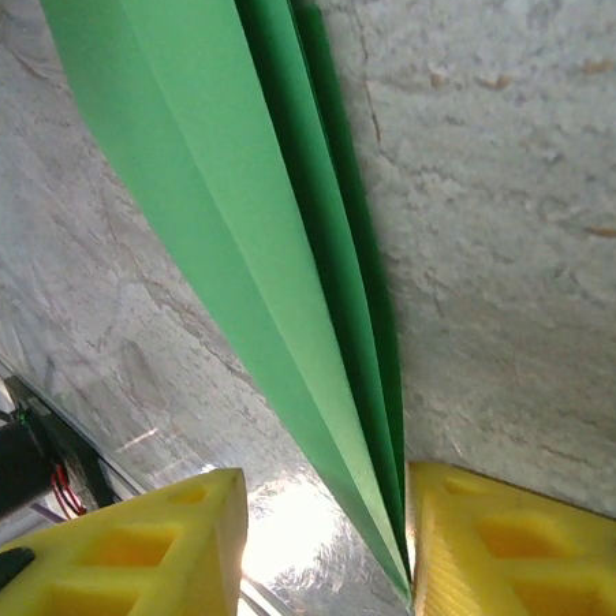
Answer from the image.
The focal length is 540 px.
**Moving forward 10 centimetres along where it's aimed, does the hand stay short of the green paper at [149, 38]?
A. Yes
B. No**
B

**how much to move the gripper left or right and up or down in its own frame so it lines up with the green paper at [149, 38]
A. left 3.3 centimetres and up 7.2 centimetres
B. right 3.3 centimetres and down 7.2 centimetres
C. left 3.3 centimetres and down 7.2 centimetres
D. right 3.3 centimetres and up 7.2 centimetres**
A

